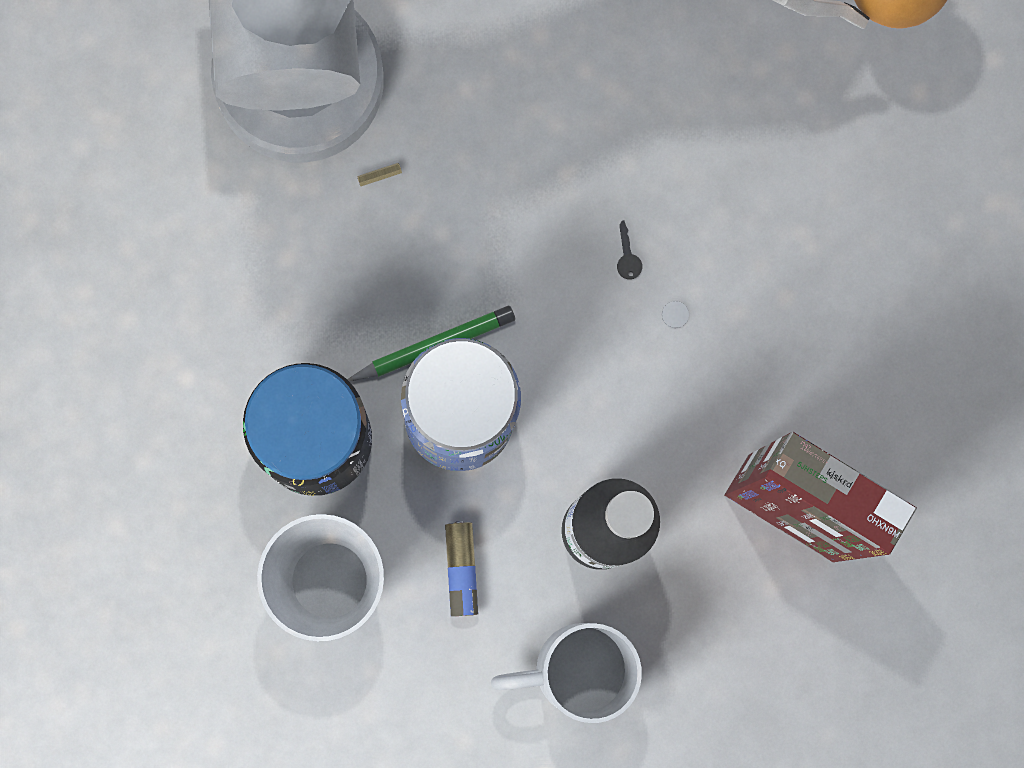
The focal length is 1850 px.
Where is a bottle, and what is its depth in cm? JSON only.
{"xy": [611, 524], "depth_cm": 119.6}
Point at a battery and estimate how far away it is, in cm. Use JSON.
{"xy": [461, 569], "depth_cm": 139.7}
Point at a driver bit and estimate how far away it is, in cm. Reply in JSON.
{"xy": [379, 174], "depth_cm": 144.6}
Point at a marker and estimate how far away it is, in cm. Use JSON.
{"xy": [416, 348], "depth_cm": 142.5}
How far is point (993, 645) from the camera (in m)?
1.43
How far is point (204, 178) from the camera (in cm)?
144.9
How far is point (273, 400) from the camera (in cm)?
129.2
